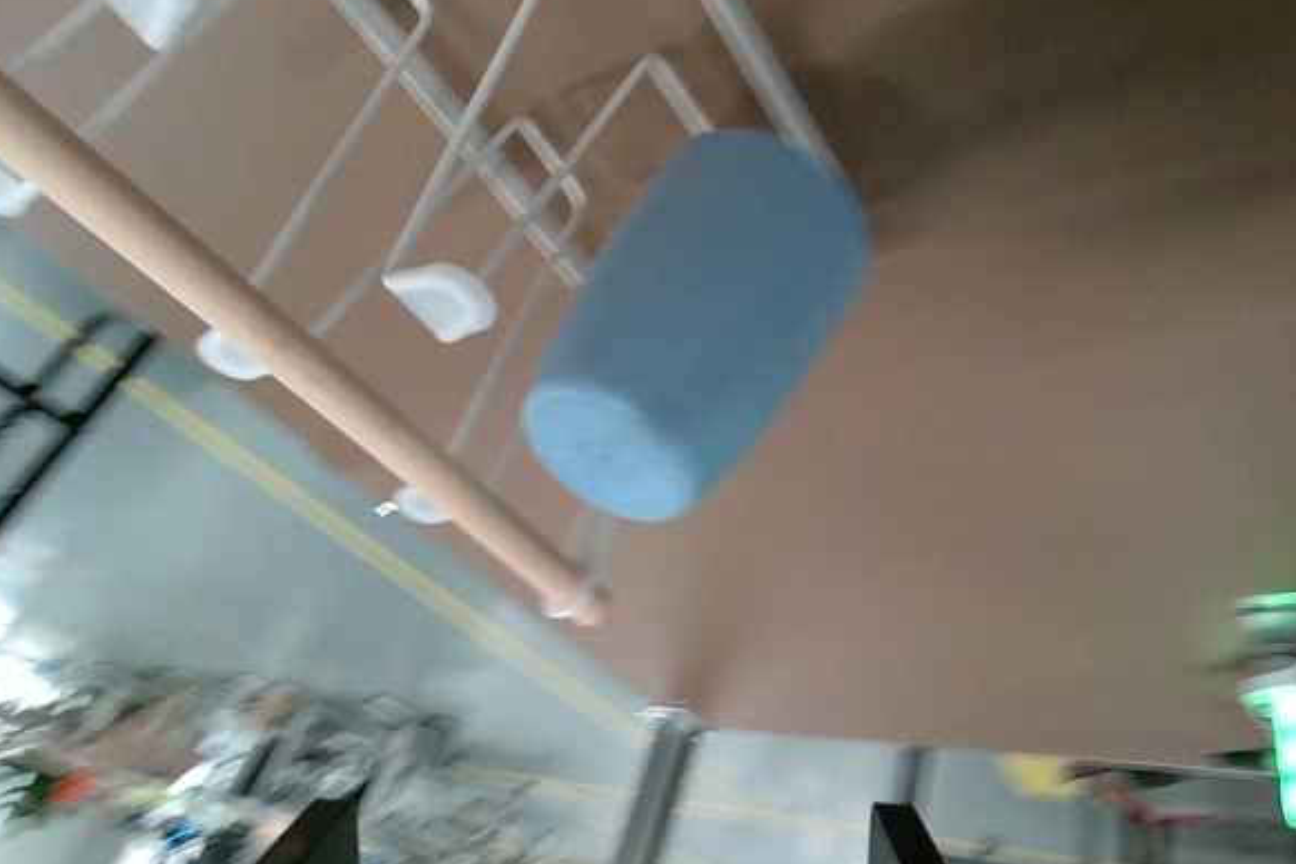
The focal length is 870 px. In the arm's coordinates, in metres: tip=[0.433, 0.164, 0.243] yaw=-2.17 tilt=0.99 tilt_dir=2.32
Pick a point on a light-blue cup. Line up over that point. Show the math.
Light-blue cup: pixel (733, 270)
Going straight down, the gripper lands at: (782, 315)
Error right in the picture ≈ -0.014 m
Error up in the picture ≈ 0.008 m
Picture right, in the arm's axes = (cos(yaw), sin(yaw)) = (cos(-2.17), sin(-2.17)) = (-0.564, -0.826)
Picture up, in the arm's axes = (-sin(yaw), cos(yaw)) = (0.826, -0.564)
Move = error right · picture right + error up · picture up = -0.014 · (-0.564, -0.826) + 0.008 · (0.826, -0.564) = (0.015, 0.007) m
Goal = tip + move = (0.433, 0.164) + (0.015, 0.007) = (0.448, 0.171) m
Distance to move = √(0.015² + 0.007²) = 0.017 m
Lined up to begin with (within 0.02 m)? 0.017 < 0.02, so yes
